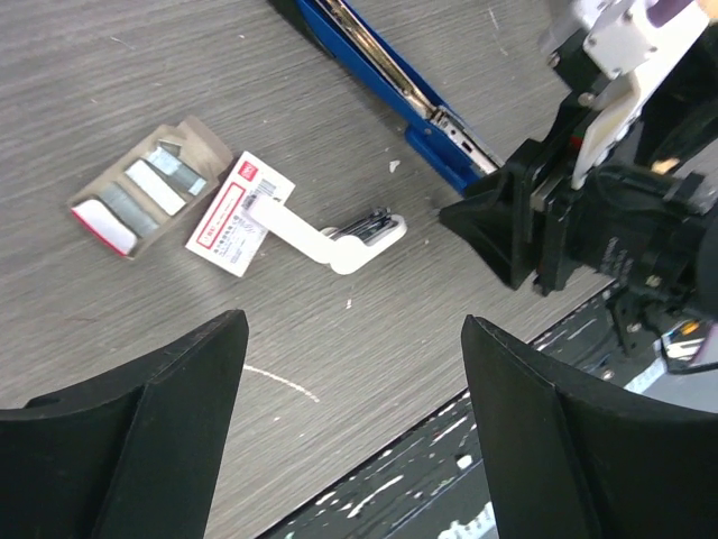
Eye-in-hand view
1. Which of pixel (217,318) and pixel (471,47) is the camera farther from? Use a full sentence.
Looking at pixel (217,318) and pixel (471,47), the one further back is pixel (471,47).
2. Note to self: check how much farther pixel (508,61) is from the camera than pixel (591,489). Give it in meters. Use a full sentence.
The front-to-back separation from pixel (591,489) back to pixel (508,61) is 0.295 m.
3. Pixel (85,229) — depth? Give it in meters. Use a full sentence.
Pixel (85,229) has a depth from the camera of 0.247 m.
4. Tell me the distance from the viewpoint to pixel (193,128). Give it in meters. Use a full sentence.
From where the picture was taken, pixel (193,128) is about 0.253 m away.
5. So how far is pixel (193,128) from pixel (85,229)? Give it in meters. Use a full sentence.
From pixel (193,128) to pixel (85,229) it is 0.084 m.
